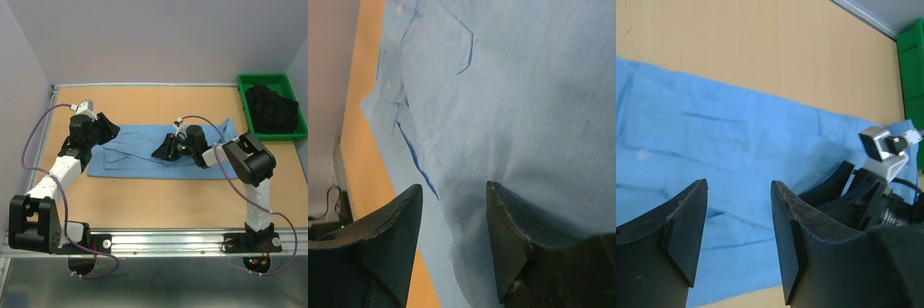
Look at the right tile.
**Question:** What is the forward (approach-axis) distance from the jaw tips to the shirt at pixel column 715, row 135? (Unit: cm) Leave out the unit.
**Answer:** 13.3

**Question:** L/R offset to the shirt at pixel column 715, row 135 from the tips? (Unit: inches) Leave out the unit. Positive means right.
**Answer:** -1.4

